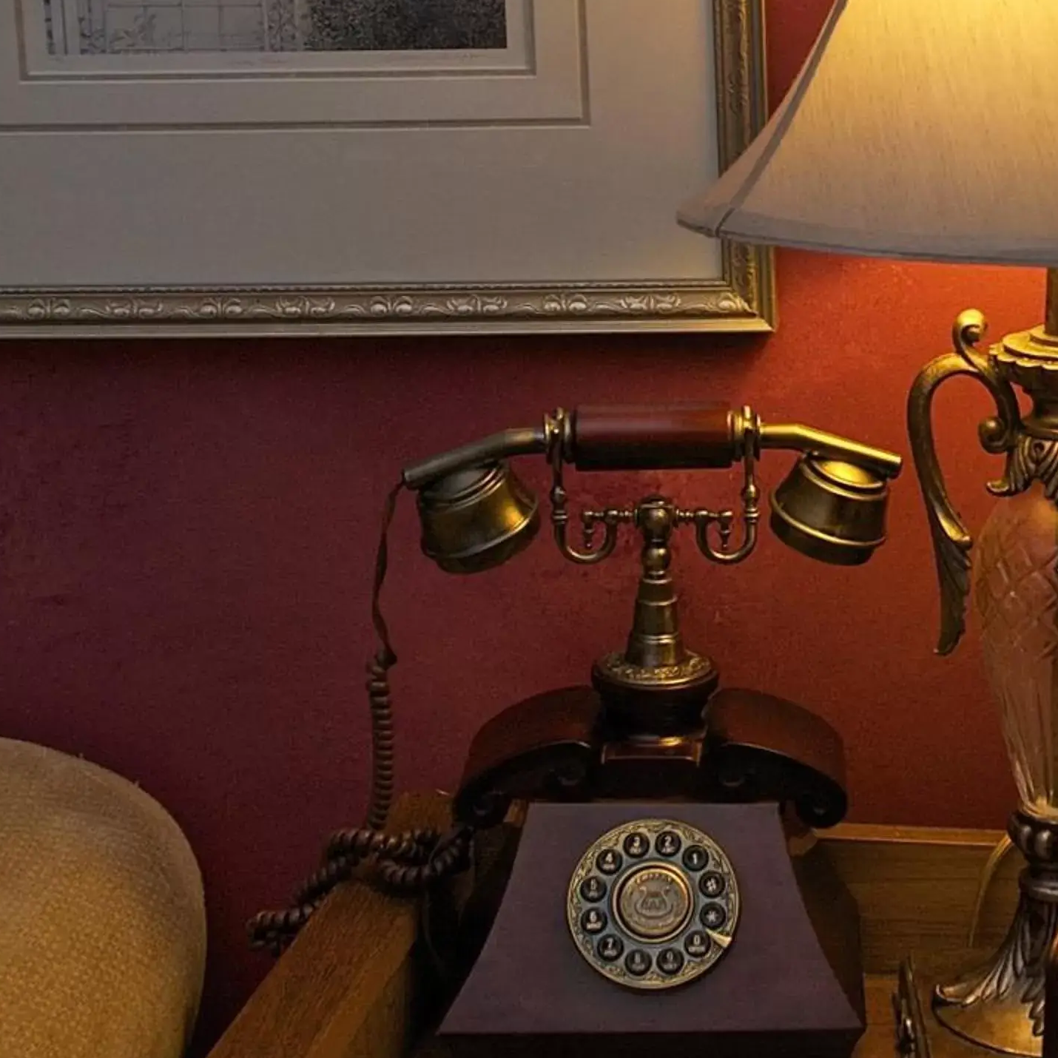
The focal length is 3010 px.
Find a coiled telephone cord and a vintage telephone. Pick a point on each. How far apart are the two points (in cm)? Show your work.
Coiled telephone cord: at (371, 842), depth ≈ 151.3 cm
Vintage telephone: at (640, 786), depth ≈ 143.7 cm
Offset across the image ≈ 14.6 cm
Depth offset = 151.3 − 143.7 = 7.6 cm
Straight-line distance = √(offset across the image² + depth offset²) = √(14.6² + 7.6²) = 16.5 cm
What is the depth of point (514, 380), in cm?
164.6
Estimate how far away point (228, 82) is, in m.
1.61
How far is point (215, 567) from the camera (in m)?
1.68
